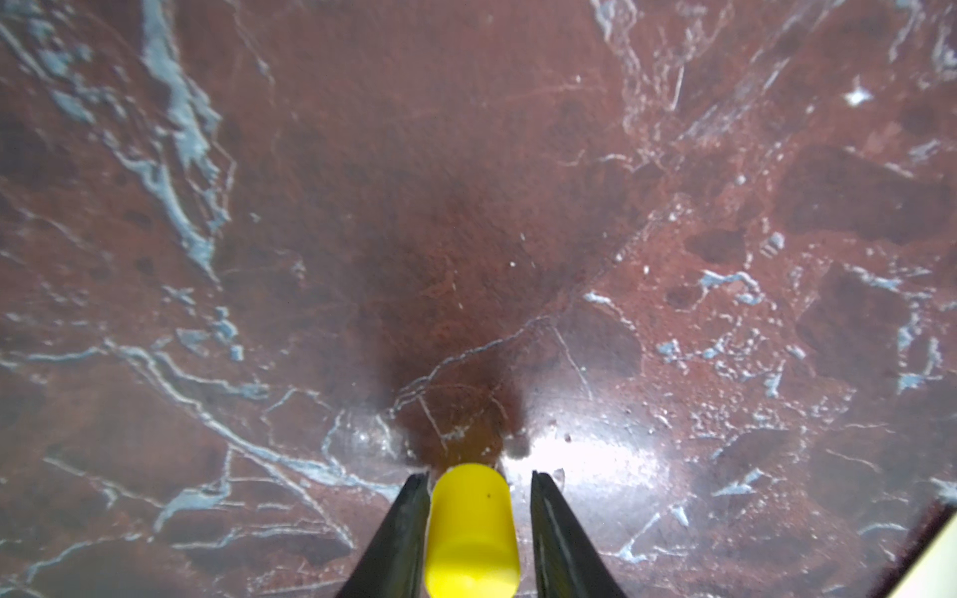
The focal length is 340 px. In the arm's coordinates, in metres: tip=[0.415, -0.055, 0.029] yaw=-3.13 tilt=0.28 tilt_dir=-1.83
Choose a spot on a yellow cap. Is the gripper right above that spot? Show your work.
Yellow cap: pixel (471, 528)
Where the gripper would land: (477, 487)
Error right in the image ≈ -0.003 m
Error up in the image ≈ -0.002 m
Image right, in the arm's axes = (cos(yaw), sin(yaw)) = (cos(-3.13), sin(-3.13)) = (-1.000, -0.012)
Image up, in the arm's axes = (-sin(yaw), cos(yaw)) = (0.012, -1.000)
Move = error right * image right + error up * image up = -0.003 * (-1.000, -0.012) + (-0.002) * (0.012, -1.000) = (0.003, 0.002) m
Target = tip + move = (0.415, -0.055) + (0.003, 0.002) = (0.418, -0.053) m
Distance to move = sqrt(0.003^2 + 0.002^2) = 0.004 m
Lined up (within 0.02 m)? 0.004 < 0.02, so yes
